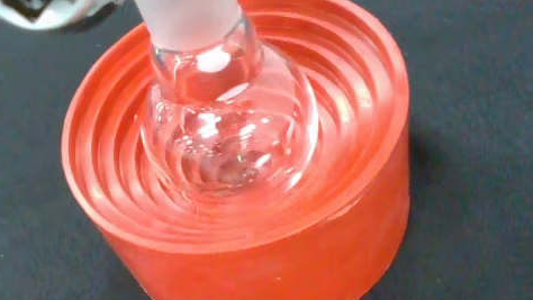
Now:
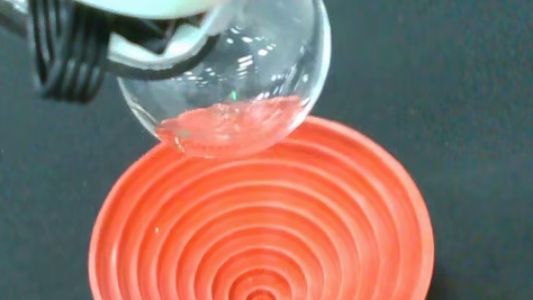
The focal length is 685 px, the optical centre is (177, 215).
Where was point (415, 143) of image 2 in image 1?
[413, 23]
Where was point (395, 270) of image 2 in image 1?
[371, 120]
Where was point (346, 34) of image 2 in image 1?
out of view
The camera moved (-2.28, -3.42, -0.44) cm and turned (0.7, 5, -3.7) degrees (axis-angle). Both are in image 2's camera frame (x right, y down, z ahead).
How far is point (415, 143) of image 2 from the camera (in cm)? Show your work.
Match in image 1: (413, 23)
Lens distortion: small
Without the rotation = (413, 23) rotated by (-0.7, -5, 3.7) degrees = (358, 50)
Parallax in y = 50 - 143 = -93 px
Pixels from centre = 50 - 215 = -165 px
Depth = (focal length · move down - pixels from centre · move ahead) / parallax = (685 · (-3.42) - (-165) · (-0.44)) / (-93) = (-2342.7 - 72.6) / (-93) = -2415.3 / (-93) = 26.0 cm
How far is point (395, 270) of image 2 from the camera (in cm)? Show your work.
Match in image 1: (371, 120)
Lens distortion: small
Without the rotation = (371, 120) rotated by (-0.7, -5, 3.7) degrees = (313, 141)
Parallax in y = 141 - 270 = -129 px
Pixels from centre = 141 - 215 = -74 px
Depth = (focal length · move down - pixels from centre · move ahead) / parallax = (685 · (-3.42) - (-74) · (-0.44)) / (-129) = (-2342.7 - 32.56) / (-129) = -2375.26 / (-129) = 18.4 cm
